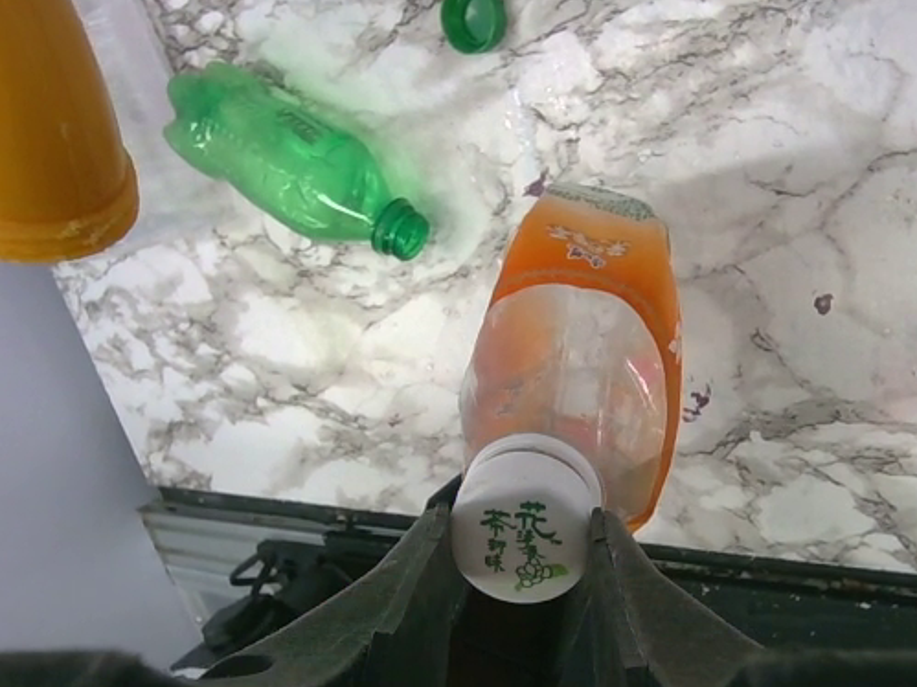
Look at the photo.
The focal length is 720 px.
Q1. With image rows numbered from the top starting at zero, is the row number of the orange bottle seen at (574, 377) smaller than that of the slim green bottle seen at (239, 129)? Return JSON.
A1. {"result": "no"}

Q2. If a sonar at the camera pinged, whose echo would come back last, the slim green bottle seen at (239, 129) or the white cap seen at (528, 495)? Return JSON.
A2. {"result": "the slim green bottle"}

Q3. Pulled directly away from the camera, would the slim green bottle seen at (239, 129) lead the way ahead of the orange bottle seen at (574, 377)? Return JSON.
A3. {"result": "yes"}

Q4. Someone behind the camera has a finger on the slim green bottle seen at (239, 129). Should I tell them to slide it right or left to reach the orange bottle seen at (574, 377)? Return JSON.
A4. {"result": "right"}

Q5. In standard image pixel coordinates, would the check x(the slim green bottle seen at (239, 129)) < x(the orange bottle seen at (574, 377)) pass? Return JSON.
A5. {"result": "yes"}

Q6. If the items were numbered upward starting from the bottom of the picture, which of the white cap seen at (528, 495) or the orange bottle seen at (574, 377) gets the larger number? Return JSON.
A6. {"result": "the orange bottle"}

